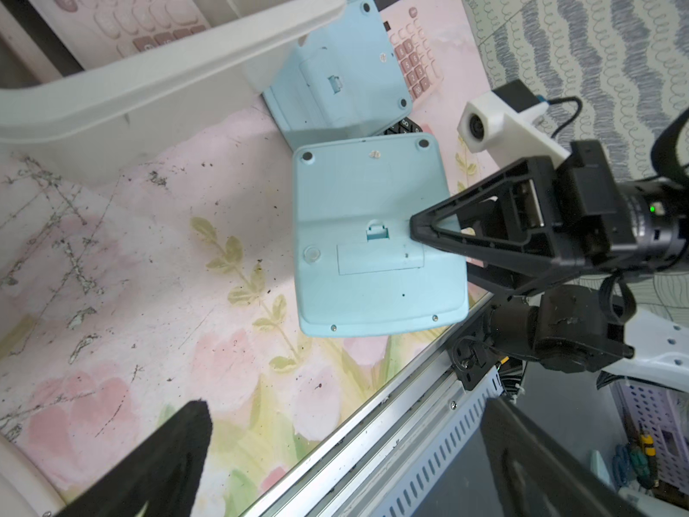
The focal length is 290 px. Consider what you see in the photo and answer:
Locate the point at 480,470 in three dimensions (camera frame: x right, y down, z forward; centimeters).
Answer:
(18.0, 26.2, 38.8)

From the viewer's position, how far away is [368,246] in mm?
191

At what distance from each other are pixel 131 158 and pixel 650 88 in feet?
2.249

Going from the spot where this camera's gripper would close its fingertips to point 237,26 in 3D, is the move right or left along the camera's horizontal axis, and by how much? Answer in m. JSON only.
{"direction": "left", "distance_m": 0.052}

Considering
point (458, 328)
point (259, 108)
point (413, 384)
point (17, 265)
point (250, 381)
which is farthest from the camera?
point (458, 328)

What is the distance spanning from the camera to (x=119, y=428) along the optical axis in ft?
0.698

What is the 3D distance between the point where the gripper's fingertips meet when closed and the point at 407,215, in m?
0.136

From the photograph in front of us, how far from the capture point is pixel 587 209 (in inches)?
5.86

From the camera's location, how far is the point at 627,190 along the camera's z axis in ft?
0.565

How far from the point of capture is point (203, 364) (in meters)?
0.244

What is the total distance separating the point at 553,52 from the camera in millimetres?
508

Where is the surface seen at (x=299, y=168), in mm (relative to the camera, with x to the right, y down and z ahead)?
(-35, -66, 225)

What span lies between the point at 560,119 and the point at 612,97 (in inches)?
2.95

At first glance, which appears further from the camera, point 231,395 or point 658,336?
point 658,336

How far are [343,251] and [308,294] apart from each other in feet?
0.116

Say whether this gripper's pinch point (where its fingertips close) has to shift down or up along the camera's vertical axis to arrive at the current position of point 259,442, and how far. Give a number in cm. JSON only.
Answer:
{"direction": "down", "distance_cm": 10.3}

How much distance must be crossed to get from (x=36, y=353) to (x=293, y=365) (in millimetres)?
182

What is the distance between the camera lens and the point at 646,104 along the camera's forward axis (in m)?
0.444

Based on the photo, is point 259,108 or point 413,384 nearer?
point 259,108

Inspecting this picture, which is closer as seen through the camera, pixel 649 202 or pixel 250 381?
pixel 649 202

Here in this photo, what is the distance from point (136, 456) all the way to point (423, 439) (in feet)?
1.138

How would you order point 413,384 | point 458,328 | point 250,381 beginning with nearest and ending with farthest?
1. point 250,381
2. point 413,384
3. point 458,328

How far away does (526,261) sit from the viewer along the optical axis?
0.163 meters

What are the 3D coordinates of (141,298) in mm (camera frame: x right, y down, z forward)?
(-157, 29, 228)

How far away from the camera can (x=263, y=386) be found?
0.873 ft

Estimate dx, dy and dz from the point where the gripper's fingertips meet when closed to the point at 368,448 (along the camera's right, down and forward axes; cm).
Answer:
(2.5, 14.0, 21.6)

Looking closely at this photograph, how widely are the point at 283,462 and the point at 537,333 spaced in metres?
0.301
